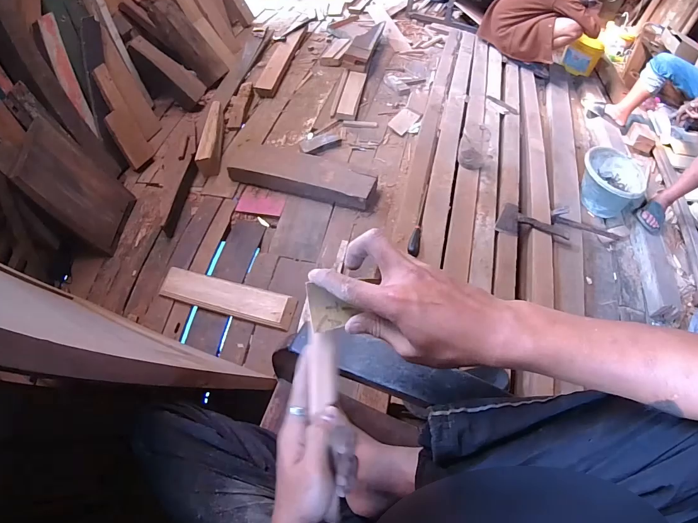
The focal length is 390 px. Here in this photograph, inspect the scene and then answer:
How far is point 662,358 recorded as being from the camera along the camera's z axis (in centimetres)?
20.2

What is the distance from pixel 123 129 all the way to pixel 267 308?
1.019 metres

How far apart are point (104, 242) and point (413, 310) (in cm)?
140.8

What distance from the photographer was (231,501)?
0.399 meters

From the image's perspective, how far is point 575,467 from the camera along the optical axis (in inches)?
10.07

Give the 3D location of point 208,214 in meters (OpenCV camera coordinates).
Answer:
(-0.525, -0.174, 1.359)

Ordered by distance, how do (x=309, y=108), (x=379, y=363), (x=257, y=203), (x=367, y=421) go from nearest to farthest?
(x=379, y=363)
(x=367, y=421)
(x=257, y=203)
(x=309, y=108)

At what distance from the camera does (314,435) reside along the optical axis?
31.2cm

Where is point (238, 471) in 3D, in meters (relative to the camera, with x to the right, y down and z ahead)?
(-0.160, 0.266, 0.442)

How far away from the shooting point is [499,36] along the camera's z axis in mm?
1657

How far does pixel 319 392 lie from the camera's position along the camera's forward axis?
0.348 metres

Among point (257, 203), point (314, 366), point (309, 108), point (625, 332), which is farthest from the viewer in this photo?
point (309, 108)

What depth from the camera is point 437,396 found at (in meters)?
0.403

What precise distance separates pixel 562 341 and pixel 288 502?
0.273 meters

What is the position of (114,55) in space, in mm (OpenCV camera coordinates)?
(-1075, -867, 1270)

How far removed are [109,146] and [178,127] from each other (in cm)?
34.1

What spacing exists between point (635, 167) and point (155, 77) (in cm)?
228.2

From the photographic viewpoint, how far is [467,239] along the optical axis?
1.130 meters

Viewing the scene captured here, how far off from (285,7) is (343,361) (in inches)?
100.28

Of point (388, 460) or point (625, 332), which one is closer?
point (625, 332)

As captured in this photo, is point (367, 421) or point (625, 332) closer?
point (625, 332)

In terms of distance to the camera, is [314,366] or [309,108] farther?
[309,108]

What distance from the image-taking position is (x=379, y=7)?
2.127m
